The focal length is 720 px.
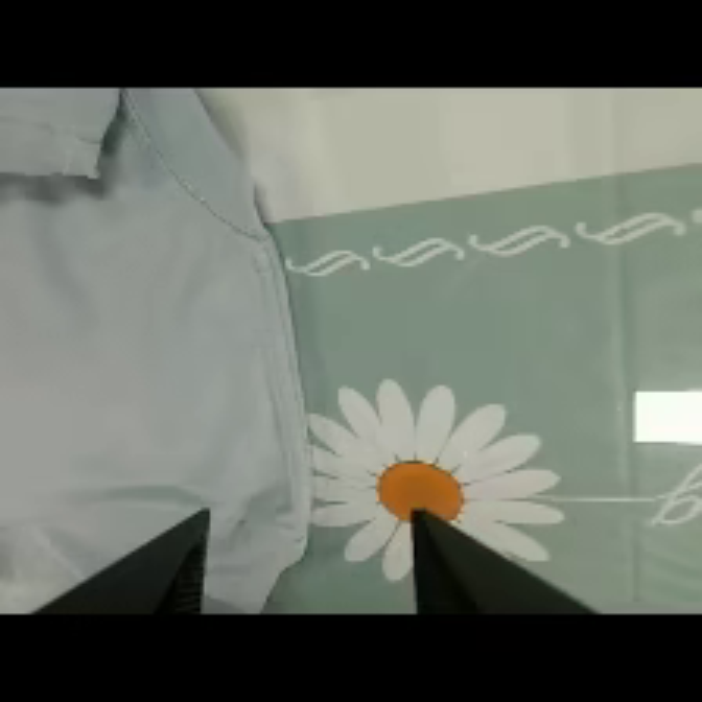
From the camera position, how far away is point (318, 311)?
304 millimetres

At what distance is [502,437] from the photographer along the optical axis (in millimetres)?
316

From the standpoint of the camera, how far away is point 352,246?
28.3cm

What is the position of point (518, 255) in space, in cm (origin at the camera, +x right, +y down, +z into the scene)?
(8.0, -5.0, 26.8)

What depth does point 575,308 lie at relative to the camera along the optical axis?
0.274 meters

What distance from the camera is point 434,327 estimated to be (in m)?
0.294

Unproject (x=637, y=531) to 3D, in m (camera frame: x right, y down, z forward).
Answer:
(0.151, 0.064, 0.327)

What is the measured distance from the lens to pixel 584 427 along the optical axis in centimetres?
30.3

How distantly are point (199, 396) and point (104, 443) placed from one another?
7.2 cm

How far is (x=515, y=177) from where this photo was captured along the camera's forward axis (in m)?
0.252

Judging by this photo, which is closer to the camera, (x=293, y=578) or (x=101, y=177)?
(x=101, y=177)

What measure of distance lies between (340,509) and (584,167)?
200 millimetres

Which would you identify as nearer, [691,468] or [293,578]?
[691,468]

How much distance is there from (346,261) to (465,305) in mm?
50

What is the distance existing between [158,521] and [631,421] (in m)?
0.255

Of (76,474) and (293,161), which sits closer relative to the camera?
(293,161)

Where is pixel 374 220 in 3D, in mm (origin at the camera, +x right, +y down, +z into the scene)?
(27, -65, 274)

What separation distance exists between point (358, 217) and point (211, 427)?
136 millimetres

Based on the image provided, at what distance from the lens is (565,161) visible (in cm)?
24.5

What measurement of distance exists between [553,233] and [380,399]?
0.103 meters

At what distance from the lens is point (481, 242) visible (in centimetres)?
26.9
